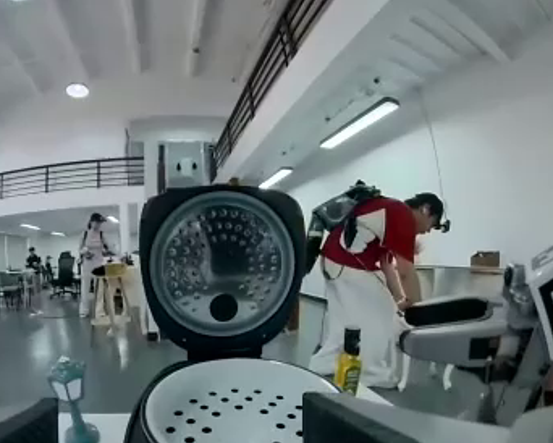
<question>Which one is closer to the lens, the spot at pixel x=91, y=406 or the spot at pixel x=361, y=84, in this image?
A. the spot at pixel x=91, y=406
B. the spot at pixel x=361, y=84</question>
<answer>A</answer>
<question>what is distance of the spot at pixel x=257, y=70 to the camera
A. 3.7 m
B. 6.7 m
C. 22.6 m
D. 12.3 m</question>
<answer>A</answer>
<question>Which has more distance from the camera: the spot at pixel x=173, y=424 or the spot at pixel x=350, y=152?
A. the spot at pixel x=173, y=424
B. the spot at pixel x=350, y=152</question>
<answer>B</answer>
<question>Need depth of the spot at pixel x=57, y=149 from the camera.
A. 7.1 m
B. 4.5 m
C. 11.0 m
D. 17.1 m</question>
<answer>B</answer>
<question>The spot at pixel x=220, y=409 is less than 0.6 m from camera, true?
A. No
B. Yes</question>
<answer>B</answer>
